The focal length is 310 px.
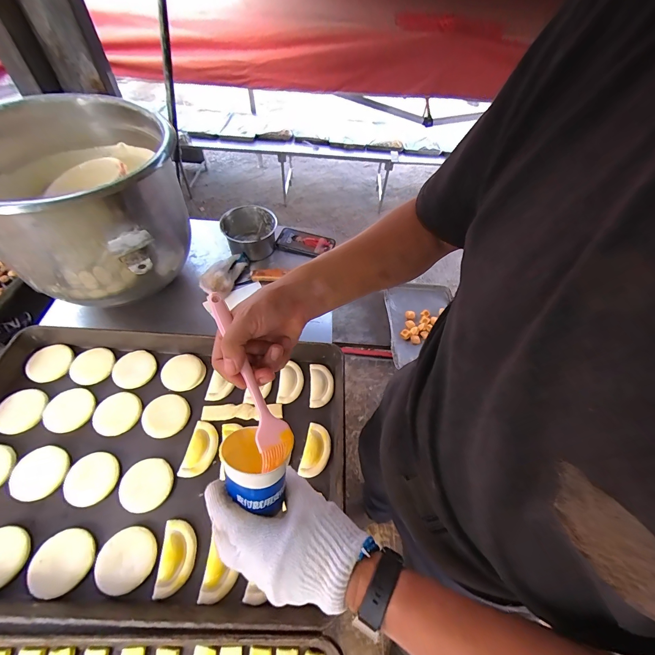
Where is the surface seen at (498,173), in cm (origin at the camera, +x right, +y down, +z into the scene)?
(13.5, -12.2, 24.6)

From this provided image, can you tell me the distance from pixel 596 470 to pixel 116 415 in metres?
0.608

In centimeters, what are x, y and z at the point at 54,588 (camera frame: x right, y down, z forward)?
(-34.1, 32.7, 39.0)

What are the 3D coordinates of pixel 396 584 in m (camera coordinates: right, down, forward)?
(0.057, 0.214, 0.260)

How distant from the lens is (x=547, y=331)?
7.11 inches

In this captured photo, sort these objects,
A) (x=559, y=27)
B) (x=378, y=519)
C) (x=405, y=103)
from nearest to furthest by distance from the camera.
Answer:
(x=559, y=27) < (x=378, y=519) < (x=405, y=103)

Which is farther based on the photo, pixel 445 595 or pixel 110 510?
pixel 110 510

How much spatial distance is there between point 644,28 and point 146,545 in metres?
0.668

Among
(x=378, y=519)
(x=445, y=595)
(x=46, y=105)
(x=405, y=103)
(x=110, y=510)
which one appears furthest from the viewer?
(x=405, y=103)

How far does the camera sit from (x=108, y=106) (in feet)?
1.819

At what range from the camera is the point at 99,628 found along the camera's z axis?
1.147ft

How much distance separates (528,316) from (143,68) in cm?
134.9

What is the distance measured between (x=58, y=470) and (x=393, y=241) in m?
0.587

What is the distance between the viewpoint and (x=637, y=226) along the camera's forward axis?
5.62 inches

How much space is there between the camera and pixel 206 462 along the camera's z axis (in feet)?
1.607

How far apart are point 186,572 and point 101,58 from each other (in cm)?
88.0

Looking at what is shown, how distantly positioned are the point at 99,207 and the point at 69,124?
0.284 metres

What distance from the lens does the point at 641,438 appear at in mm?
147

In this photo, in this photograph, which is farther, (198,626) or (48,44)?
(48,44)

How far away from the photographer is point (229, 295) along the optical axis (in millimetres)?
698

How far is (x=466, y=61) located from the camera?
3.595 feet

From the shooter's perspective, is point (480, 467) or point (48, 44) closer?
point (480, 467)

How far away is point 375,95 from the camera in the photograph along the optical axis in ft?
3.580
